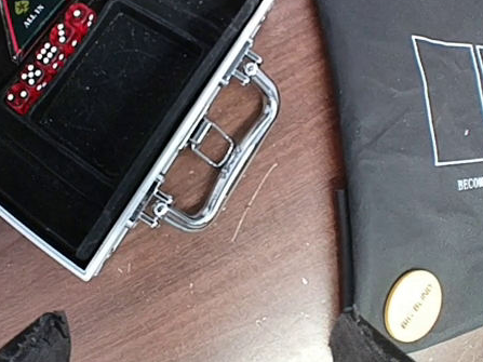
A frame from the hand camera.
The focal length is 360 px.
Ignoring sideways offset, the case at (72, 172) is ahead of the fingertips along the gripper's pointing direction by 0.123 m.
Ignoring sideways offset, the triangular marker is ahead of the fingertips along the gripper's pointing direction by 0.182 m.
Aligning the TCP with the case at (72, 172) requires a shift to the left.
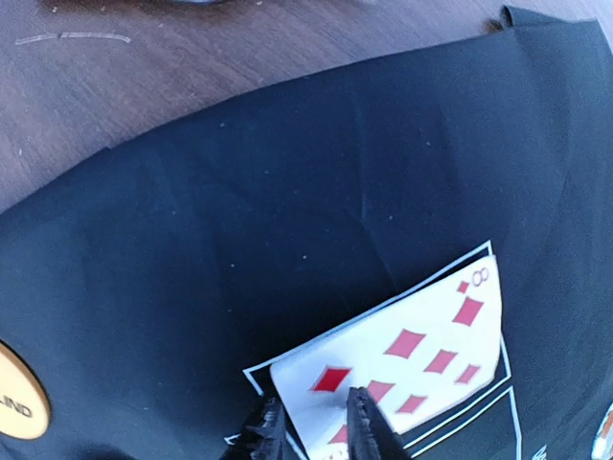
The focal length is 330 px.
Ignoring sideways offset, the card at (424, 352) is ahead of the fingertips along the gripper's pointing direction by 0.015 m.
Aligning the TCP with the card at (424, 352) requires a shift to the right.
